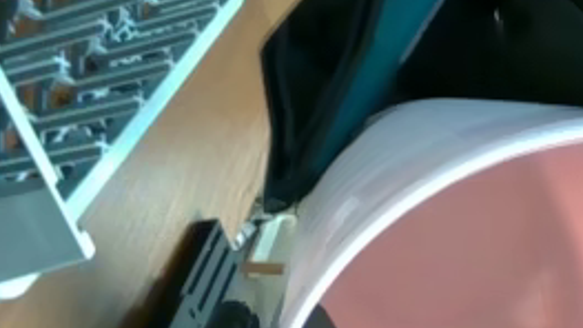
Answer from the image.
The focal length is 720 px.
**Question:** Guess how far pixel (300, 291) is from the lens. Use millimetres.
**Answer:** 86 millimeters.

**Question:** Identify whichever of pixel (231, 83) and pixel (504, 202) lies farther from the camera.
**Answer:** Pixel (231, 83).

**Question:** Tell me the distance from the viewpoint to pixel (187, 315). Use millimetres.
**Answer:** 599 millimeters.

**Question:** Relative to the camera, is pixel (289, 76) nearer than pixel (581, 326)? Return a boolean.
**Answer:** False

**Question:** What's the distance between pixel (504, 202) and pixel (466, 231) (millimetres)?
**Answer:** 10 millimeters.

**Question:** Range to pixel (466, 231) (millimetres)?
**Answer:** 143 millimeters.

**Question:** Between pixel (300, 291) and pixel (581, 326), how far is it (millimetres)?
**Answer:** 81 millimeters.

